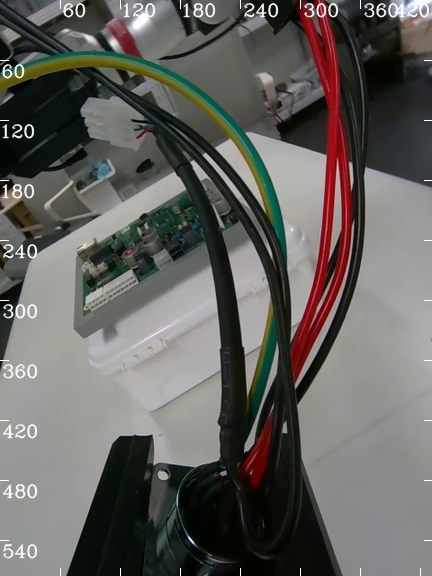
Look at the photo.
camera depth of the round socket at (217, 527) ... 84 millimetres.
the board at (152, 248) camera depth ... 352 millimetres.
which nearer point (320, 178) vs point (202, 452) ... Point (202, 452).
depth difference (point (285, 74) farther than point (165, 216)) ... 2698 millimetres.
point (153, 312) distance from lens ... 338 millimetres.
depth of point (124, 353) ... 340 millimetres.
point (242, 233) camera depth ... 328 millimetres.
